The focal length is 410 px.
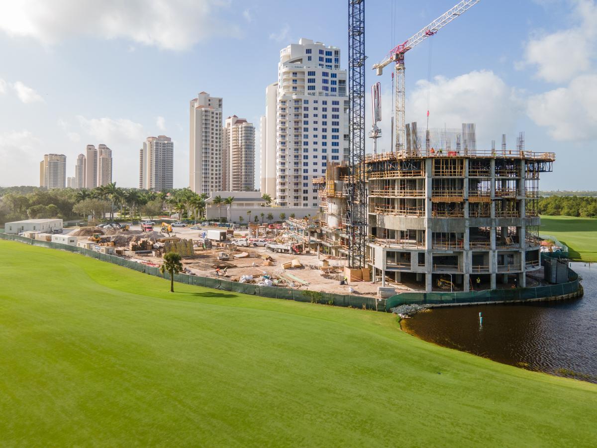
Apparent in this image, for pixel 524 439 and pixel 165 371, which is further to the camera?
pixel 165 371

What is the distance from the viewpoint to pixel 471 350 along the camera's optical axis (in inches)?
1336

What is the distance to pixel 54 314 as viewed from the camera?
31719mm

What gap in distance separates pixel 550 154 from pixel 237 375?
52739 mm

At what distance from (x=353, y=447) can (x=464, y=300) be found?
115ft

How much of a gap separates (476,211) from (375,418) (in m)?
42.6

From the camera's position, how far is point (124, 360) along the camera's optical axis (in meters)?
23.5

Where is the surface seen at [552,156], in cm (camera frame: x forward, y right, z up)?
(5519, 3426, 916)

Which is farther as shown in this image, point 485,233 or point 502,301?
point 485,233

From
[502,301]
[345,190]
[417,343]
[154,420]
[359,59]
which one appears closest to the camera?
[154,420]

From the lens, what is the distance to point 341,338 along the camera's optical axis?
30.9 m

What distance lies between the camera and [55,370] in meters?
21.8

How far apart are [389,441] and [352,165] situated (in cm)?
4956

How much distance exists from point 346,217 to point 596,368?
1878 inches

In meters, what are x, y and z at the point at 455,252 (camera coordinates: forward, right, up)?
(53.28, 20.51, -3.73)

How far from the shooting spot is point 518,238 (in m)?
56.2

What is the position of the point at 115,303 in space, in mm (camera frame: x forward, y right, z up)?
(36938, -16554, -7210)

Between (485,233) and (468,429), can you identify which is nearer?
(468,429)

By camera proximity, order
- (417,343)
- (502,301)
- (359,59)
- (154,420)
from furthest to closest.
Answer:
(359,59) → (502,301) → (417,343) → (154,420)

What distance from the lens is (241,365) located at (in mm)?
23891

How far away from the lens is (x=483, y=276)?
58000 mm

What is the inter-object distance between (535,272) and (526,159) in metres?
21.2

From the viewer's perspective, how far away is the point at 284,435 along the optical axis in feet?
55.7
